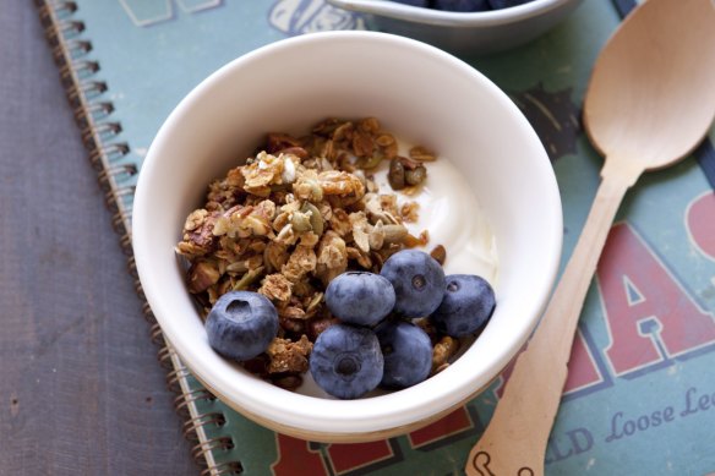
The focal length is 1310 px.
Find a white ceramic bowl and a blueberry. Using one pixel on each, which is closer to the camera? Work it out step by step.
White ceramic bowl: pixel (402, 109), depth ≈ 35.2 cm
Blueberry: pixel (241, 324), depth ≈ 30.2 cm
Compare the depths: 30.2 < 35.2
Closer: blueberry
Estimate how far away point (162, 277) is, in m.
0.31
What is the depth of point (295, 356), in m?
0.31
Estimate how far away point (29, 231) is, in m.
0.38
